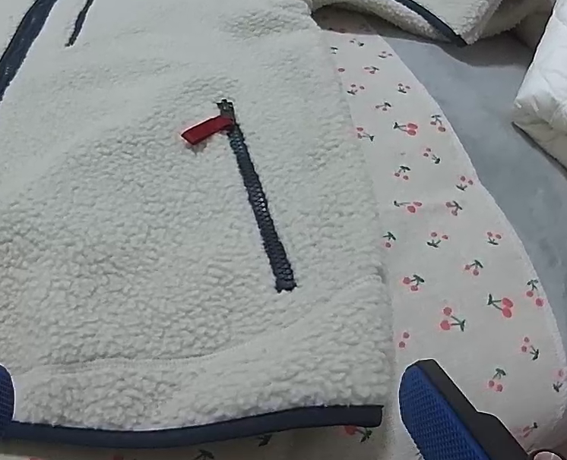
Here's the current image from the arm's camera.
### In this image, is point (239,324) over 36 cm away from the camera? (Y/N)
N

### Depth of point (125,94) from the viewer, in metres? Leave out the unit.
0.329

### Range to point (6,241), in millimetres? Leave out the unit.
229

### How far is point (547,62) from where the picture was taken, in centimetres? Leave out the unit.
32.8

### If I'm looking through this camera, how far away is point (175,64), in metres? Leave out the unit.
0.354

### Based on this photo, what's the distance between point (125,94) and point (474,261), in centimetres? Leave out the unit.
26.8

